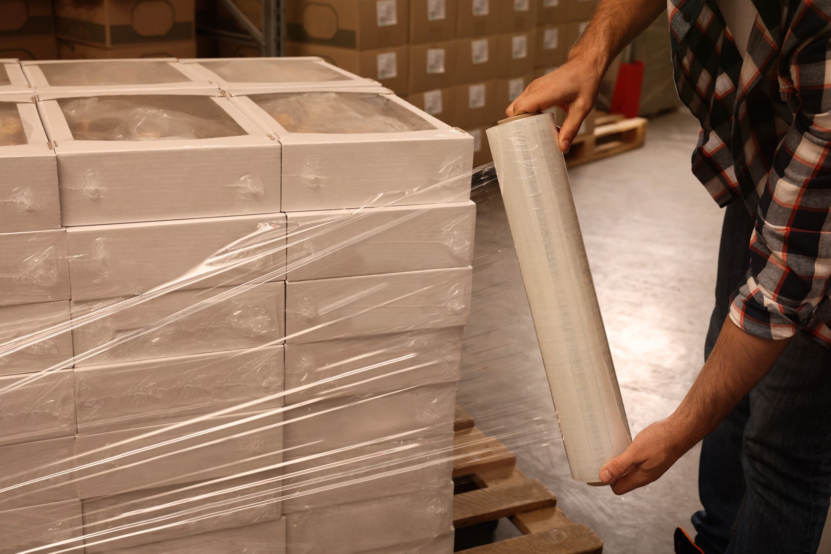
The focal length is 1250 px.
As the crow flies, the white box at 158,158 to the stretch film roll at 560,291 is 0.55m.
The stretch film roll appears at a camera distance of 1.58m.
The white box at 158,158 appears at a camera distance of 1.62m.
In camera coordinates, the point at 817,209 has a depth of 1.43m.
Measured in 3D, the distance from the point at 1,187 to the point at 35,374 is 0.25m.
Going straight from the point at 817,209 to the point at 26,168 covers 0.96m.
